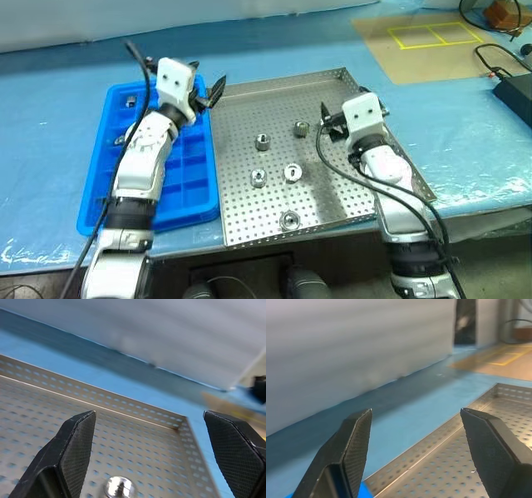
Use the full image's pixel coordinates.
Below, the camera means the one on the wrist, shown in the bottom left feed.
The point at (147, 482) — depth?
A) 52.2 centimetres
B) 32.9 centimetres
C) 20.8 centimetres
C)

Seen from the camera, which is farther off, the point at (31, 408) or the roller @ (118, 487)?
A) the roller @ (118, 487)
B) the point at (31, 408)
B)

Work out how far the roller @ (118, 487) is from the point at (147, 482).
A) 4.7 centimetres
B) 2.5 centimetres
A)

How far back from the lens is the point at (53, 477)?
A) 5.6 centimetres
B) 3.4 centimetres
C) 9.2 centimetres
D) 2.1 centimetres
A)

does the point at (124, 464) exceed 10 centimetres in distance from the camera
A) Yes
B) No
A)

